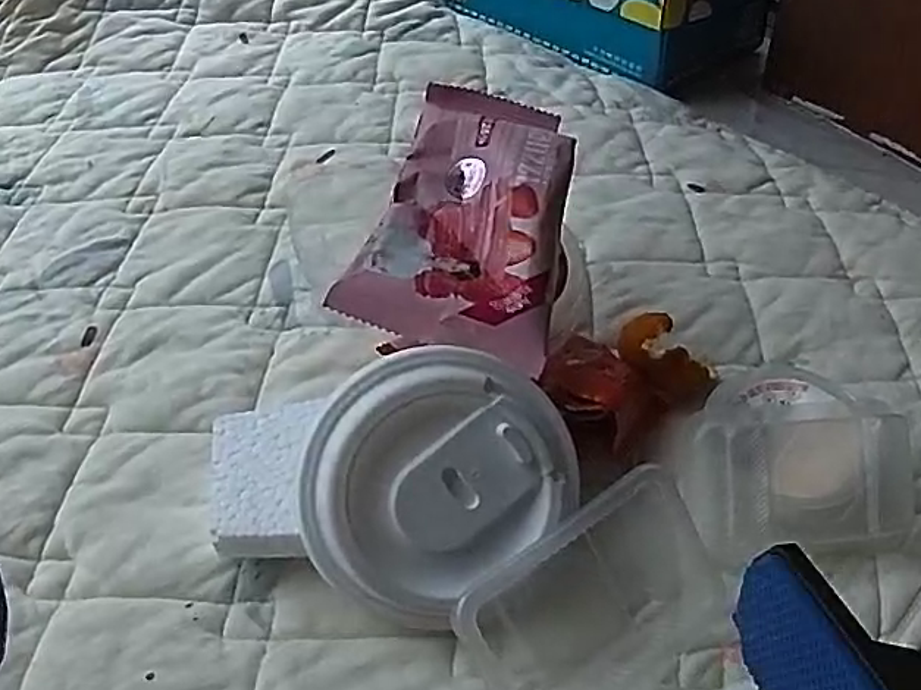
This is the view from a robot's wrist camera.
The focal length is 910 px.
With a horizontal ruler's zero at the left edge of the photo, which has the smaller reading, the white foam block at pixel (256, 452) or the pink snack wrapper at pixel (459, 260)?
the white foam block
Panning a tight window horizontally from the pink snack wrapper at pixel (459, 260) toward the white foam block at pixel (256, 452): is that a pan to the left or right?
left
